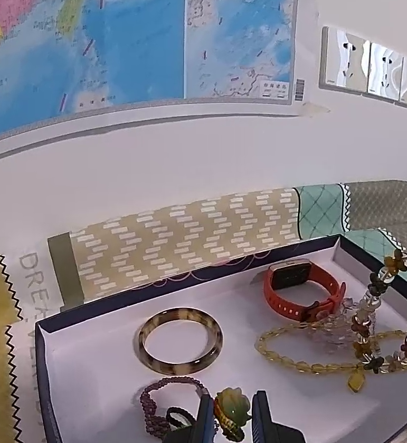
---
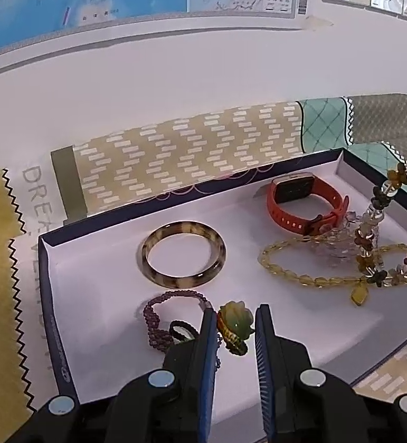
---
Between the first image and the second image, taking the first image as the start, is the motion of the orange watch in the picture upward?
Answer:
yes
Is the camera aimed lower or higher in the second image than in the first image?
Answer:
lower
